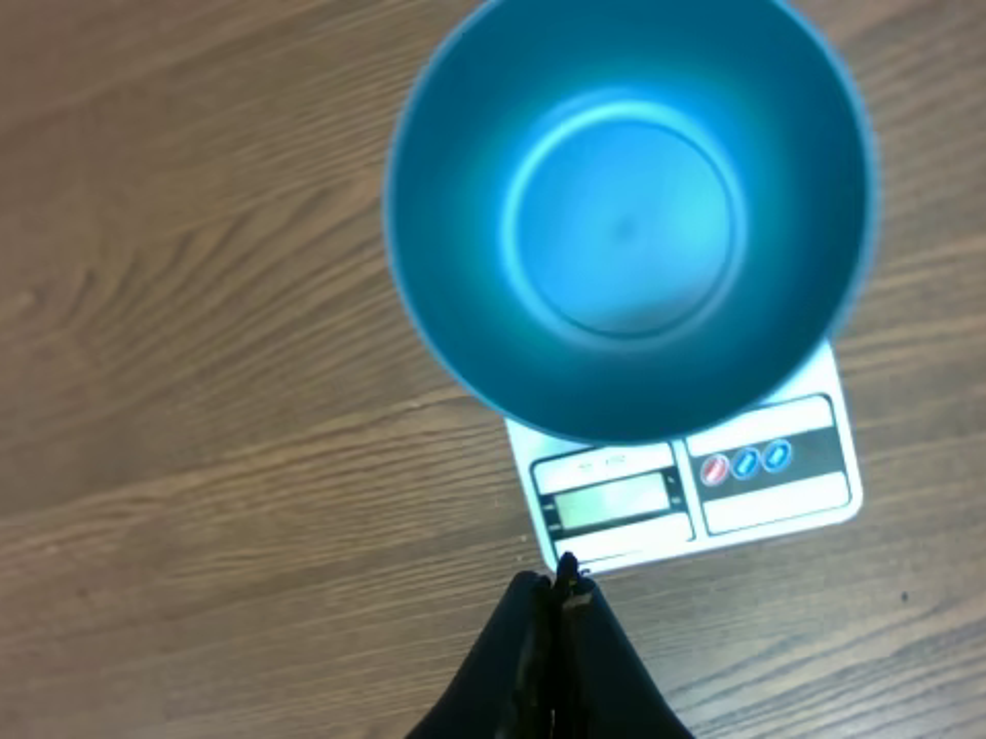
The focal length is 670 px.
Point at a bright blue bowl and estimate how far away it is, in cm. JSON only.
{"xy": [631, 198], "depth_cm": 29.0}
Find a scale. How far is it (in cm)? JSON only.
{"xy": [750, 481], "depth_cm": 30.9}
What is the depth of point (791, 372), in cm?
22.3
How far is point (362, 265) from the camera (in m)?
0.34
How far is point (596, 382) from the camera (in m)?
0.27
